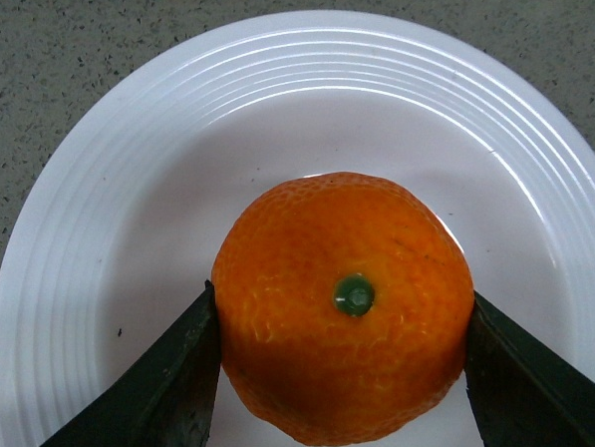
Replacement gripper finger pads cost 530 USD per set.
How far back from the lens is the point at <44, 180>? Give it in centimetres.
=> 12.4
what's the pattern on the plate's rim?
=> concentric raised rings
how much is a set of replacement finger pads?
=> 530 USD
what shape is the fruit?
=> round, slightly flattened
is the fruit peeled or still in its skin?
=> It's unpeeled, with the skin still on.
